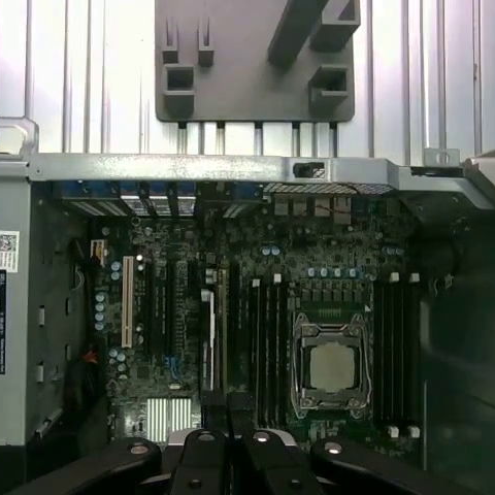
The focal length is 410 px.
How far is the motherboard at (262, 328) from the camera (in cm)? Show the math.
Actual span: about 31.7 cm
Edge pixels: (94, 328), (417, 328)
Span in the image = 417 - 94 = 323 px
Distance from the camera = focal length * actual span / span in the image = 410 * 31.7 / 323 = 40.2 cm
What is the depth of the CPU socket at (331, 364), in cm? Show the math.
Actual span: about 8.2 cm
Edge pixels: (331, 324), (331, 408)
Span in the image = 408 - 324 = 84 px
Distance from the camera = focal length * actual span / span in the image = 410 * 8.2 / 84 = 40.0 cm
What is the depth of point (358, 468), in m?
0.099
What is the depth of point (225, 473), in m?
0.096
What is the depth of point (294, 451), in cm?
10.7
